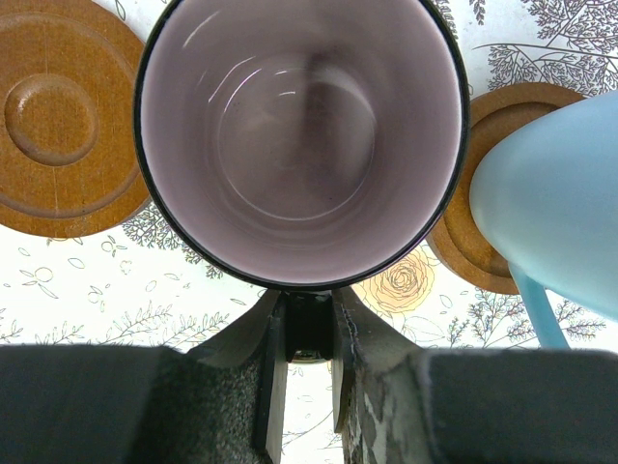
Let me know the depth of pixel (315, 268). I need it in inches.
Somewhere near 4.4 in.
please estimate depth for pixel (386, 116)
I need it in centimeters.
It's about 13.4 cm away.
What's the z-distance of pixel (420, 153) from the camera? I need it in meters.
About 0.116 m.
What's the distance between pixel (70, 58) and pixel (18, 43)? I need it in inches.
It's about 0.8 in.
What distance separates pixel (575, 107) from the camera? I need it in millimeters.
Estimated at 134 mm.
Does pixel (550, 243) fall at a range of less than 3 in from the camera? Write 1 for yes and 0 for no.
0
